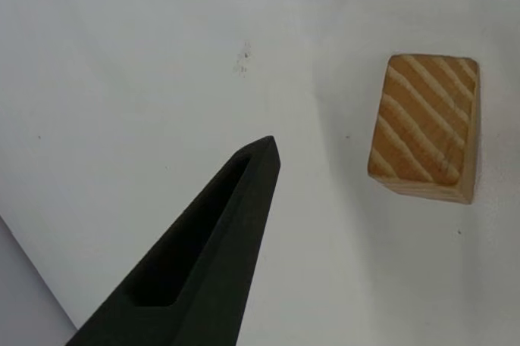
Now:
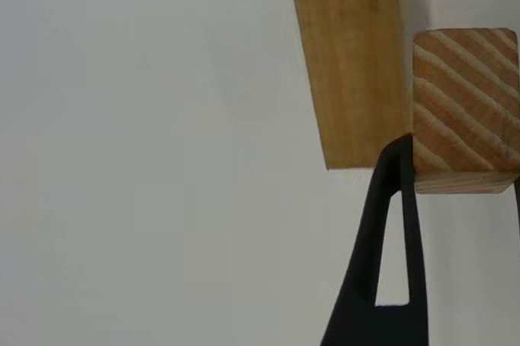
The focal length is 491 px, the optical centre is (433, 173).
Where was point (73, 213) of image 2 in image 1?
out of view
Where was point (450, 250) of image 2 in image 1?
out of view
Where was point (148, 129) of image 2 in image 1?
out of view
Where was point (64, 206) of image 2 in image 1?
out of view
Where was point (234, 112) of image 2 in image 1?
out of view
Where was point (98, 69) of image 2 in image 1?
out of view
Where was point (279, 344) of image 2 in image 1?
out of view
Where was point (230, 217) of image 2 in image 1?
out of view
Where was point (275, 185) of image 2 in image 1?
out of view
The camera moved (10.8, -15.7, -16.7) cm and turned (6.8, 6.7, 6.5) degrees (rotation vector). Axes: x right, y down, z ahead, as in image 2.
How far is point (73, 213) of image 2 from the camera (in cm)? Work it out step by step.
Same point in image 1: out of view, so can't triangulate
Depth by eye ≈ 24.1 cm
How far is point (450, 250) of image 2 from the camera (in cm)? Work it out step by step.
Same point in image 1: out of view, so can't triangulate
Depth by eye ≈ 22.9 cm
